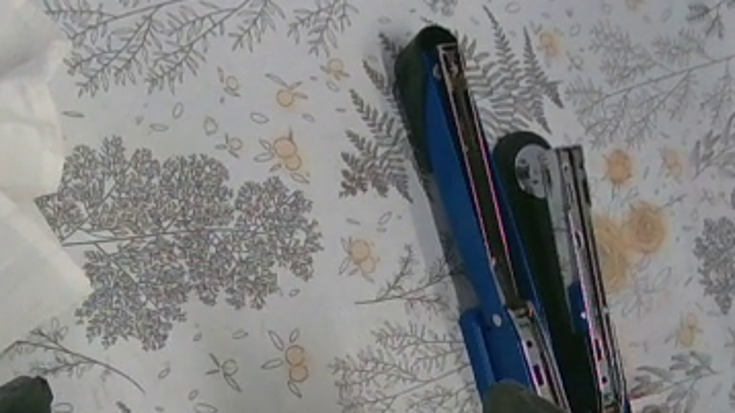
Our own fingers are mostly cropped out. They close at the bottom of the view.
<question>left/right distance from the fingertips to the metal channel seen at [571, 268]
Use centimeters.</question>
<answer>right by 14.8 cm</answer>
